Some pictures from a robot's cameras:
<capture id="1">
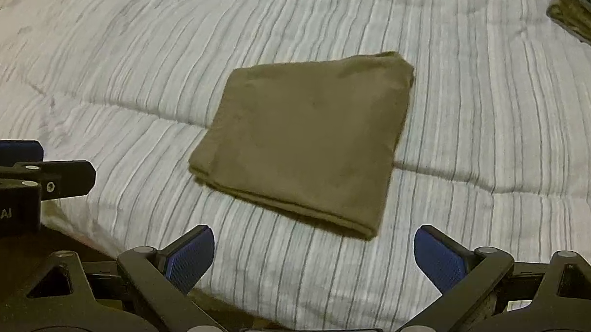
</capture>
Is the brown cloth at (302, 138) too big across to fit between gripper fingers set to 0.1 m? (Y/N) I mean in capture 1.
Y.
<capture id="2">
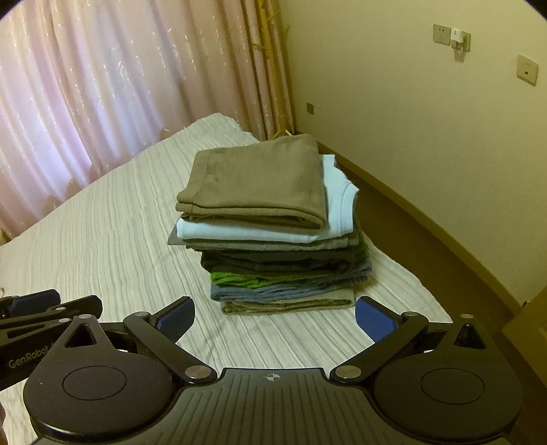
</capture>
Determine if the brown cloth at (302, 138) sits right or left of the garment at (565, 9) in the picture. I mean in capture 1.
left
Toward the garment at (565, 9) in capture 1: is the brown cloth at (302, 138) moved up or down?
up
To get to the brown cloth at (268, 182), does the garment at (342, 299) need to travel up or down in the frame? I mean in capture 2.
up
